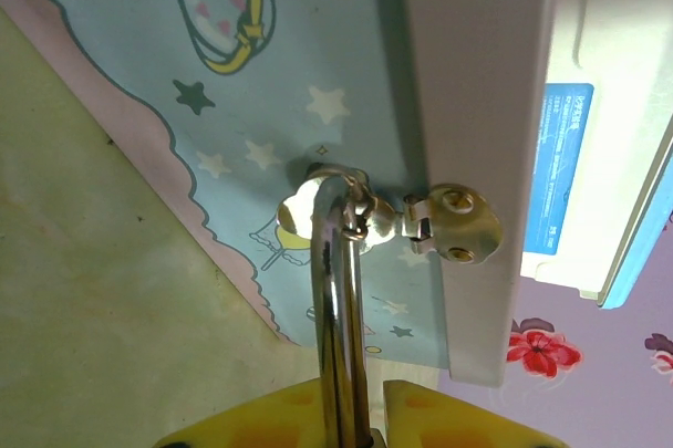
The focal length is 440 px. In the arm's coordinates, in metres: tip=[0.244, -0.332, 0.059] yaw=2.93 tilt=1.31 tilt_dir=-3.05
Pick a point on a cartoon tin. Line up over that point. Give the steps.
Cartoon tin: pixel (256, 95)
Going straight down, the gripper lands at: (188, 345)
Gap right in the picture ~ -0.024 m (measured parallel to the ground, though from here the point appears right of the landing spot)
Gap up in the picture ~ 0.056 m
Picture right, in the arm's axes = (cos(yaw), sin(yaw)) = (cos(2.93), sin(2.93)) = (-0.978, 0.210)
Picture up, in the arm's axes = (-sin(yaw), cos(yaw)) = (-0.210, -0.978)
Move = gap right * picture right + gap up * picture up = -0.024 * (-0.978, 0.210) + 0.056 * (-0.210, -0.978) = (0.012, -0.060) m
Target = tip + move = (0.244, -0.332) + (0.012, -0.060) = (0.256, -0.392) m
Length of the move = sqrt(0.012**2 + (-0.060)**2) = 0.061 m
Lined up already (within 0.02 m)? 0.061 >= 0.02, so no
